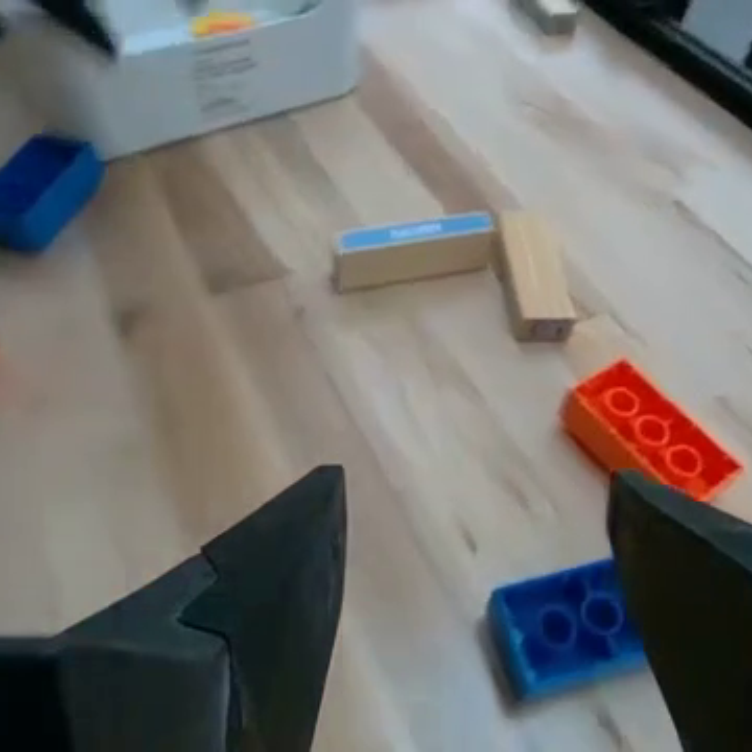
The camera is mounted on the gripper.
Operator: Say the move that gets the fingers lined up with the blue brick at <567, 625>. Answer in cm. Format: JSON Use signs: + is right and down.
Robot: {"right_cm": 3.5, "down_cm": 9.1}
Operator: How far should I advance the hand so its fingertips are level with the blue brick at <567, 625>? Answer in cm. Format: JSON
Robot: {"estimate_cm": 7.5}
